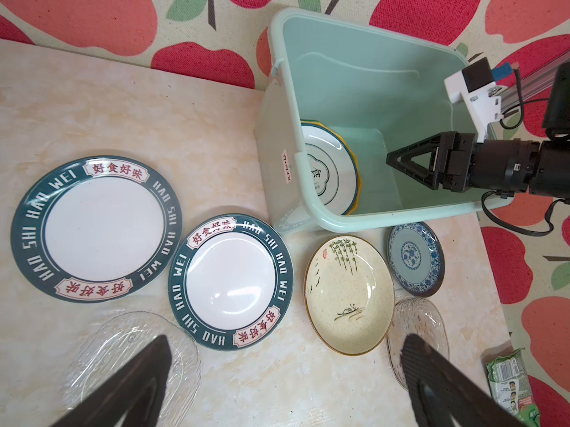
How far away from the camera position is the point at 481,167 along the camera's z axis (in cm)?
27.6

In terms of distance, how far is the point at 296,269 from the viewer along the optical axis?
1.337 ft

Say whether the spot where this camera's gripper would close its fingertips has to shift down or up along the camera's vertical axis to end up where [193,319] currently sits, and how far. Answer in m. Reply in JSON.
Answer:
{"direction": "down", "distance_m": 0.085}

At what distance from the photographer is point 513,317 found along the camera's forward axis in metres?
0.594

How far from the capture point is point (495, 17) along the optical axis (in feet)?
1.335

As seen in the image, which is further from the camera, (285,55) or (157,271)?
(157,271)

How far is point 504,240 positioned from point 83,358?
0.872 m

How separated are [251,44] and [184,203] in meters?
0.277

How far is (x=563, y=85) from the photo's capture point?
0.225 meters

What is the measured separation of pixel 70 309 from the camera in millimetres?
296

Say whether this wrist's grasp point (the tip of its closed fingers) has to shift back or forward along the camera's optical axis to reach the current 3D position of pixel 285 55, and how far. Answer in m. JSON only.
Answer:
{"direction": "forward", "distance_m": 0.160}

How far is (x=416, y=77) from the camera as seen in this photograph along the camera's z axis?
0.405 m

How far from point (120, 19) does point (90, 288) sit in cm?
35.3

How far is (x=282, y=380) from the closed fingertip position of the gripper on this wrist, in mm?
321

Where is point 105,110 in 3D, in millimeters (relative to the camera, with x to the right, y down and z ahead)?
(-273, -146, 363)

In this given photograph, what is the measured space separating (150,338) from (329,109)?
44.9 centimetres

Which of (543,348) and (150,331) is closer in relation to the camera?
(150,331)

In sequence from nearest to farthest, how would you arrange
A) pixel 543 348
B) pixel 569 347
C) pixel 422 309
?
pixel 422 309, pixel 569 347, pixel 543 348

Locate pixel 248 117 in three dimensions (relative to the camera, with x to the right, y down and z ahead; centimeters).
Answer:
(-6.9, -16.9, 44.6)

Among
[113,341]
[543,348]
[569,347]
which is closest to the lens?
[113,341]

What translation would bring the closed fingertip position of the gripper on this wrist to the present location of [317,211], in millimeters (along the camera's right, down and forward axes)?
(31, -51, 129)

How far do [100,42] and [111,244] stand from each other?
0.297 metres

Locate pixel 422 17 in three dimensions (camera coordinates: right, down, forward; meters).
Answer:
(0.233, -0.309, 0.394)

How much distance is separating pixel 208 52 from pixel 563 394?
97.4 centimetres

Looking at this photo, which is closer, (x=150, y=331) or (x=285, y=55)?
(x=285, y=55)

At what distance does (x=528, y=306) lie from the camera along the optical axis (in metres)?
0.568

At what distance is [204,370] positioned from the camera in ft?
1.079
